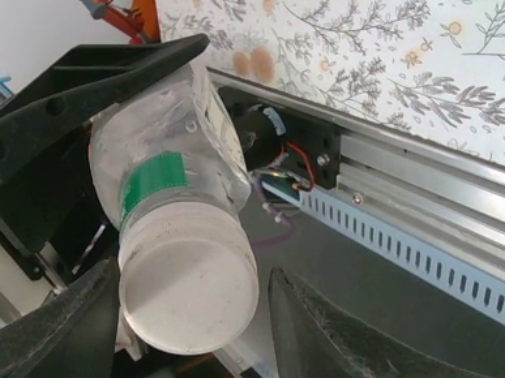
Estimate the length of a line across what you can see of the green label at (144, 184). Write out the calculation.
Real size ≈ 2.4 cm
Edge pixels: (123, 197), (182, 164)
Size in pixels = √((182 − 123)² + (197 − 164)²) = 68 px
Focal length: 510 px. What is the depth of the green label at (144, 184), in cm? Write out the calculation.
Depth = focal length × real size ÷ size in pixels = 510 × 2.4 ÷ 68 = 18.0 cm
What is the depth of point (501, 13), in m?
0.325
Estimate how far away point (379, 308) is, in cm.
53.9
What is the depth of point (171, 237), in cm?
13.2
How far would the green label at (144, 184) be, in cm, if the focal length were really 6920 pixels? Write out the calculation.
Depth = focal length × real size ÷ size in pixels = 6920 × 2.4 ÷ 68 = 244.2 cm
